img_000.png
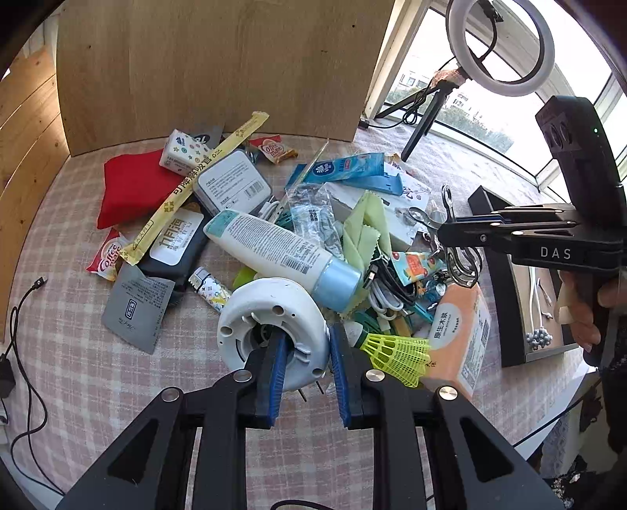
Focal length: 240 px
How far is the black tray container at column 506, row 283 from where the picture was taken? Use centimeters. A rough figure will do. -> Looking through the camera, the black tray container at column 506, row 283 is about 28 cm away.
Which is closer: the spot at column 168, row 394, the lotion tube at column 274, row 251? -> Of the two, the spot at column 168, row 394 and the lotion tube at column 274, row 251, the one nearest the camera is the spot at column 168, row 394.
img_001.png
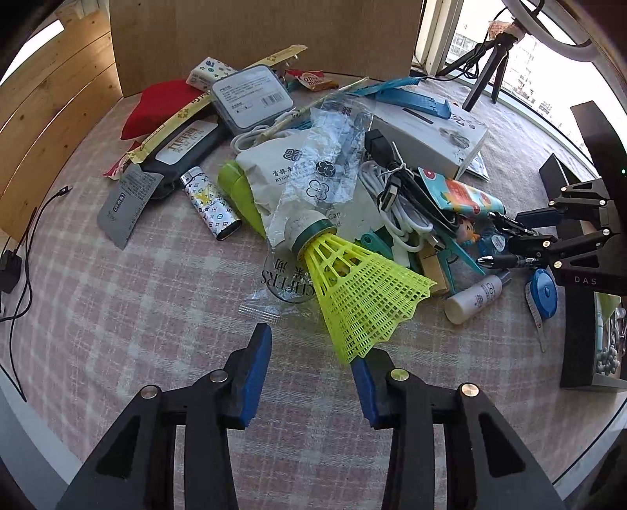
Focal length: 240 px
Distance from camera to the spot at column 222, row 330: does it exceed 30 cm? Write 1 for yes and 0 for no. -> 0
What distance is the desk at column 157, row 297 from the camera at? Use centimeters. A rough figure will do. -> The desk at column 157, row 297 is at a depth of 15 cm.
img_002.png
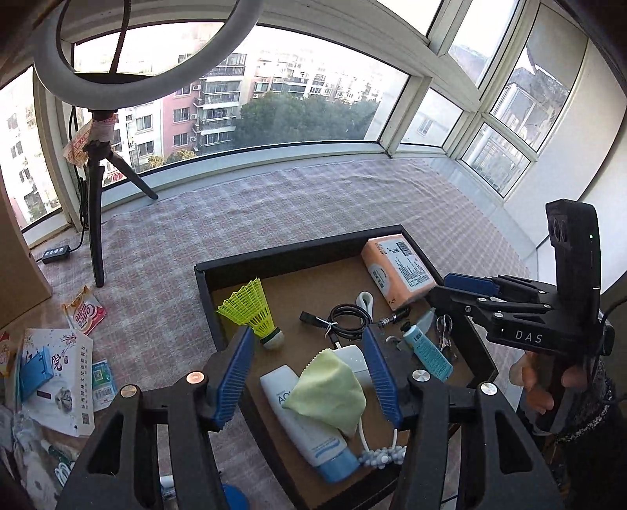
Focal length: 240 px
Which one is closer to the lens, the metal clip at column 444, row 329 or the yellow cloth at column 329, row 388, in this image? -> Of the yellow cloth at column 329, row 388 and the metal clip at column 444, row 329, the one nearer the lens is the yellow cloth.
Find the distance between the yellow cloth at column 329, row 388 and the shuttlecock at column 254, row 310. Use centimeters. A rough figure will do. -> The estimated distance from the shuttlecock at column 254, row 310 to the yellow cloth at column 329, row 388 is 11 cm.
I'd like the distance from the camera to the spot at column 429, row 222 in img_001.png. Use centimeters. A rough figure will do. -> The distance between the lens and the spot at column 429, row 222 in img_001.png is 13 cm.
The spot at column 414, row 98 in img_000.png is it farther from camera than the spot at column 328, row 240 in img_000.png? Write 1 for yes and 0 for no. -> 1
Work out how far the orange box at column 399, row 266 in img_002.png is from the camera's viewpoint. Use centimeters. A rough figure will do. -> The orange box at column 399, row 266 in img_002.png appears at a camera distance of 34 cm.
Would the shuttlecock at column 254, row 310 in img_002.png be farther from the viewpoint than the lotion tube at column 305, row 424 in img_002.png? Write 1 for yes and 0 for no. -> 1
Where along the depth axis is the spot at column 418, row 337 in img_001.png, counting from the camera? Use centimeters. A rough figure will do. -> Looking through the camera, the spot at column 418, row 337 in img_001.png is about 14 cm away.
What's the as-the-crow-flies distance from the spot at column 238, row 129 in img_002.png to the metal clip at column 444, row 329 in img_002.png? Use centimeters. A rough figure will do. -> The 3D distance between the spot at column 238, row 129 in img_002.png and the metal clip at column 444, row 329 in img_002.png comes to 53 cm.
